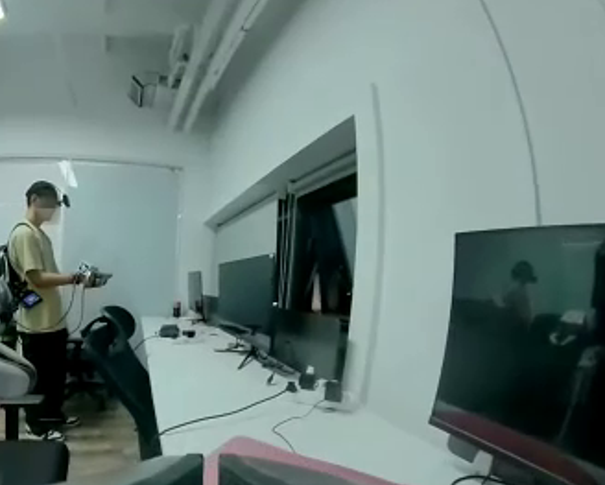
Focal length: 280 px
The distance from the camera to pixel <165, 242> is 269 cm.
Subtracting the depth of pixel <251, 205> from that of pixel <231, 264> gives -91 cm.
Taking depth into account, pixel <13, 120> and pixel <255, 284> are 313 cm apart.
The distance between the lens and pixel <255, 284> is 111 cm.
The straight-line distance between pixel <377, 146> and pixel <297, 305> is 106 cm.
